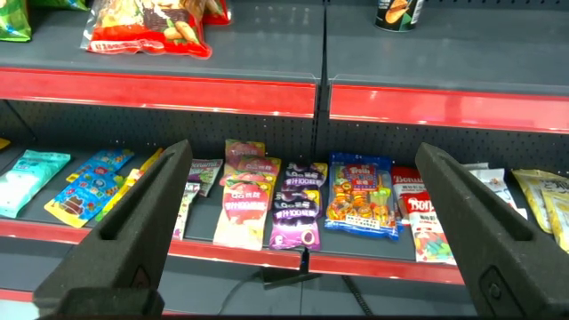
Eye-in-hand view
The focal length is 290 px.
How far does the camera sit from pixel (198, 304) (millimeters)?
883 mm
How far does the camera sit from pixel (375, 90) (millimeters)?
334 mm
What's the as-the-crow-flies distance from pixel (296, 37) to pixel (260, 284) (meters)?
0.740 m
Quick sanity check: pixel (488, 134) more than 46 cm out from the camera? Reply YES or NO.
YES
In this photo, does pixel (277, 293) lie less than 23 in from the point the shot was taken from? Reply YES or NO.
NO
